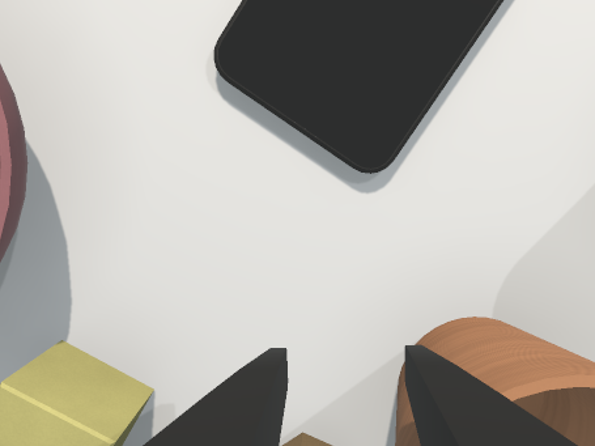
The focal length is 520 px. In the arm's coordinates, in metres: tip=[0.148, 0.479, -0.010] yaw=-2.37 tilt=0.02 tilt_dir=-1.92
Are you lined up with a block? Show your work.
Block: at (58, 415)
Spot straight below the gripper: (339, 289)
Error right in the picture ≈ -0.093 m
Error up in the picture ≈ -0.030 m
Picture right, in the arm's axes = (cos(yaw), sin(yaw)) = (cos(-2.37), sin(-2.37)) = (-0.717, -0.697)
Picture up, in the arm's axes = (-sin(yaw), cos(yaw)) = (0.697, -0.717)
Move = error right × picture right + error up × picture up = -0.093 × (-0.717, -0.697) + (-0.030) × (0.697, -0.717) = (0.046, 0.086) m
Target = tip + move = (0.148, 0.479) + (0.046, 0.086) = (0.194, 0.565) m
Distance to move = √(0.046² + 0.086²) = 0.098 m
Lined up (within 0.02 m)? 0.098 ≥ 0.02, so no
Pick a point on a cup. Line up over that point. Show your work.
Cup: at (572, 411)
Spot straight below the gripper: (339, 289)
Error right in the picture ≈ 0.085 m
Error up in the picture ≈ -0.043 m
Picture right, in the arm's axes = (cos(yaw), sin(yaw)) = (cos(-2.37), sin(-2.37)) = (-0.717, -0.697)
Picture up, in the arm's axes = (-sin(yaw), cos(yaw)) = (0.697, -0.717)
Move = error right × picture right + error up × picture up = 0.085 × (-0.717, -0.697) + (-0.043) × (0.697, -0.717) = (-0.091, -0.028) m
Target = tip + move = (0.148, 0.479) + (-0.091, -0.028) = (0.057, 0.451) m
Distance to move = √((-0.091)² + (-0.028)²) = 0.095 m
Already lined up (within 0.02 m)? 0.095 ≥ 0.02, so no
